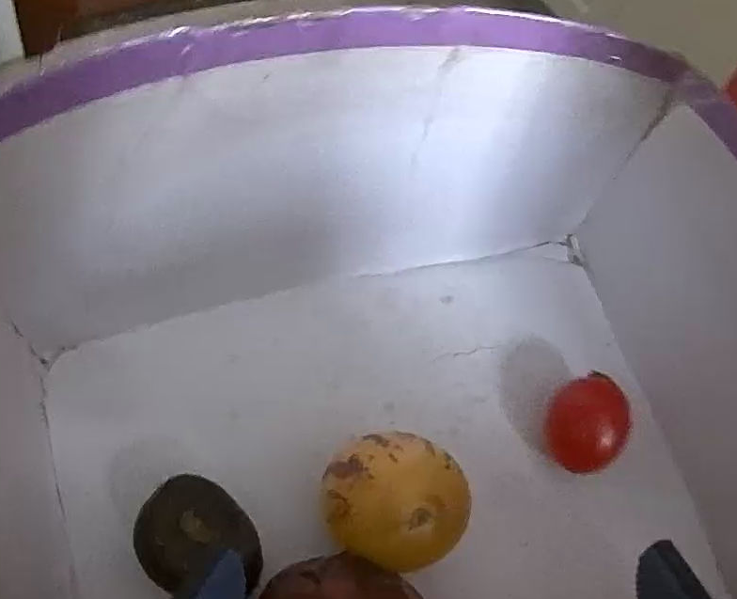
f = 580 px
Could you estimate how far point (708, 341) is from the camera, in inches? around 7.7 in
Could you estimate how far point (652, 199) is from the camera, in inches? around 8.3 in
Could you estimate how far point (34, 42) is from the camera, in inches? around 38.7 in
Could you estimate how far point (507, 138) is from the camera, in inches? around 7.9 in
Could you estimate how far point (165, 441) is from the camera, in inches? around 7.6 in
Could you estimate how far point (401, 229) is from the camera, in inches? around 8.9 in
